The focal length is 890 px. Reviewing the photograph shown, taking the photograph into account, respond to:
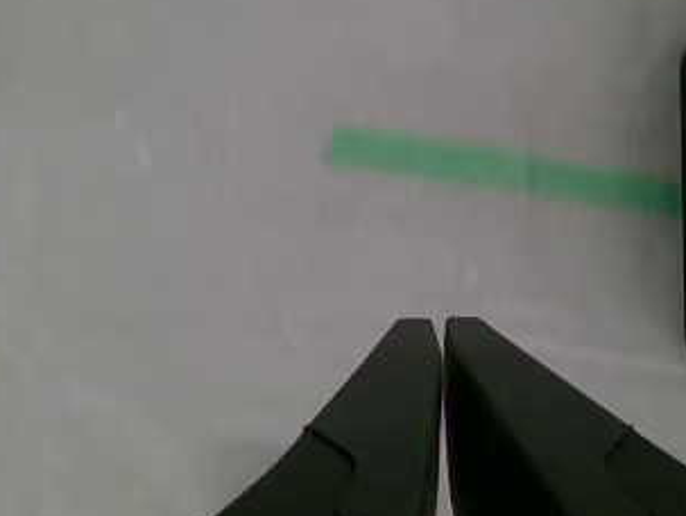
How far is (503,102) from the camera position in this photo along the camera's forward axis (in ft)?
1.304

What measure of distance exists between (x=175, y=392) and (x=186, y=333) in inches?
0.88

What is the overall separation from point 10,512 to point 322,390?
0.120m

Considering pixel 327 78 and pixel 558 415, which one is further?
pixel 327 78

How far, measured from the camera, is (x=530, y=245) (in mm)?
383

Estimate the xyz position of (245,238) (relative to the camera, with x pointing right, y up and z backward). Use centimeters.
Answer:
(-3.9, 0.8, -35.6)

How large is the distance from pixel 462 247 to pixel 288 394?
95 millimetres

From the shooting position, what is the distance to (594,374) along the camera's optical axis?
379 mm

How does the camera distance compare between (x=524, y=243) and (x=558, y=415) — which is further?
(x=524, y=243)

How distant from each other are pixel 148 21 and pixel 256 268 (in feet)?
0.378

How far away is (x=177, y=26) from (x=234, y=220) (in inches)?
3.49

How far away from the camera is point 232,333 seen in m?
0.347

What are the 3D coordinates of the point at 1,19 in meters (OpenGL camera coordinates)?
(-0.139, 0.097, -0.357)

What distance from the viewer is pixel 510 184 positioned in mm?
388

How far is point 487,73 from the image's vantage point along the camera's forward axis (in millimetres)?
399

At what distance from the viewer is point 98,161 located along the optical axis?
0.351 m

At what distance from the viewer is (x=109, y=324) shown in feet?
1.109

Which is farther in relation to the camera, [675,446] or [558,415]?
[675,446]

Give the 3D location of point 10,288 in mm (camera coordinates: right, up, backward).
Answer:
(-124, -11, -333)

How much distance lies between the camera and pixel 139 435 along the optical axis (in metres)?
0.332

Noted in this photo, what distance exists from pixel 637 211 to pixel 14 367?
0.273 metres
